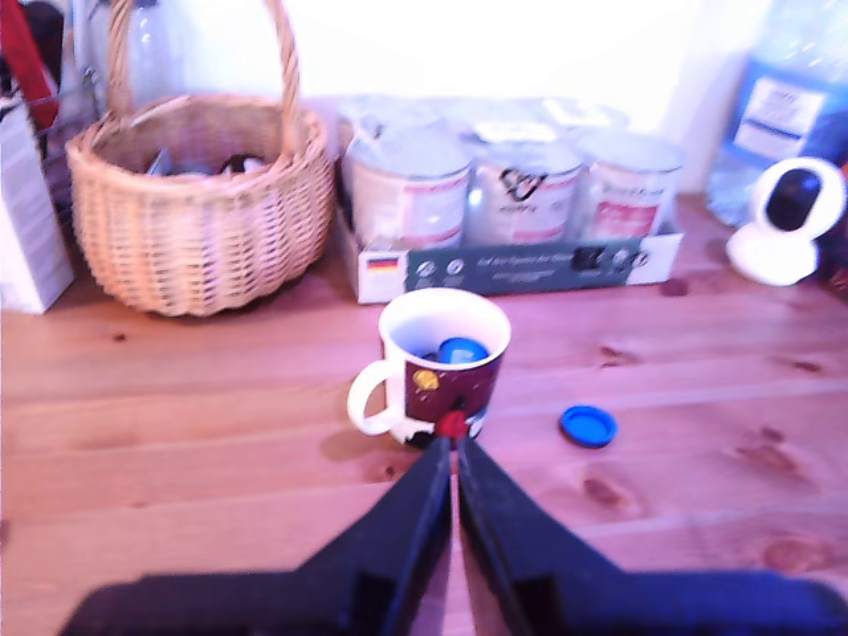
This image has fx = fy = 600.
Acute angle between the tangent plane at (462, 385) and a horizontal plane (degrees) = 84
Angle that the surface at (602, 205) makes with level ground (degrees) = 89
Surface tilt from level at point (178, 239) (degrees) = 82
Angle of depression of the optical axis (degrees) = 36
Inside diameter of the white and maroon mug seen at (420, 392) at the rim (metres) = 0.076
